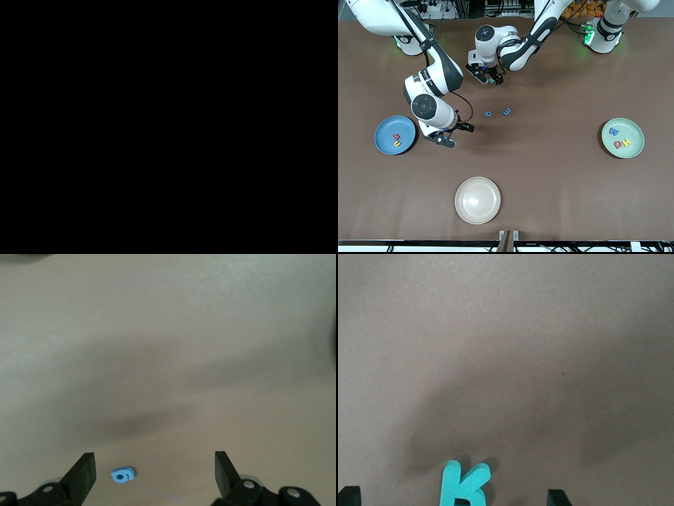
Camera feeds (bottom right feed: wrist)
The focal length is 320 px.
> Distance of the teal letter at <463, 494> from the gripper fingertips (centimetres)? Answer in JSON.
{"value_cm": 0.8}
